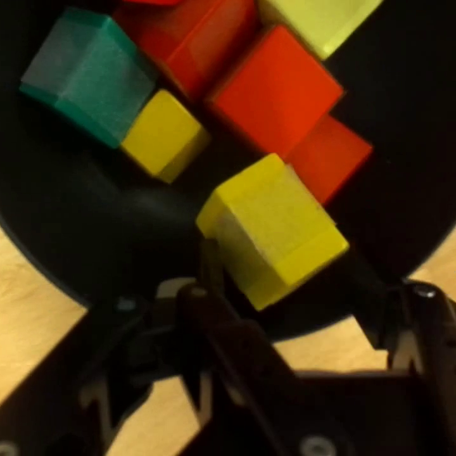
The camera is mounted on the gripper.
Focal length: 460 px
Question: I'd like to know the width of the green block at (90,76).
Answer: 4 centimeters.

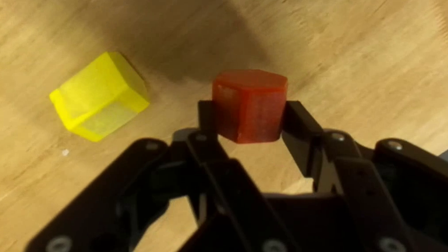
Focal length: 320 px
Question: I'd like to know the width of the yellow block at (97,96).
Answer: 5 centimeters.

